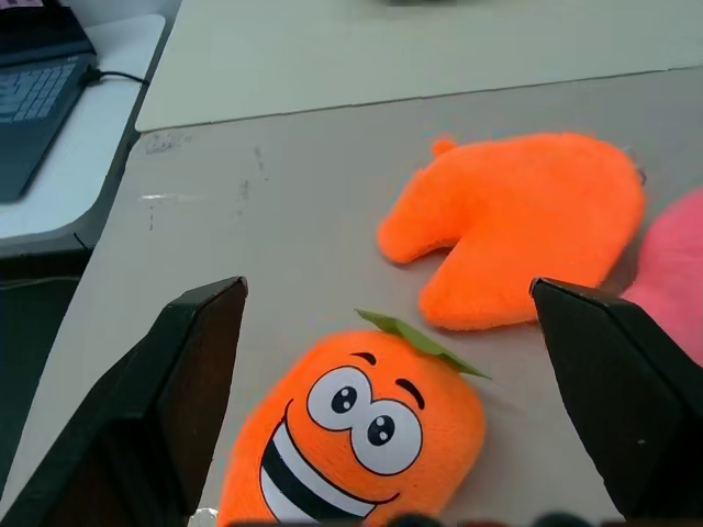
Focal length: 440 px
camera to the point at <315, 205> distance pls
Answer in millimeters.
Its depth is about 240 mm.
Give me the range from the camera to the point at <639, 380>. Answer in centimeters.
Approximately 6.6 cm.
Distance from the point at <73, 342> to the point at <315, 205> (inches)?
approx 5.6 in
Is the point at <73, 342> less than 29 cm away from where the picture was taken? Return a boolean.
true
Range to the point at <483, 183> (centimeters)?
Close to 18.0 cm.
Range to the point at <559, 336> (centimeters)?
9.1 cm.
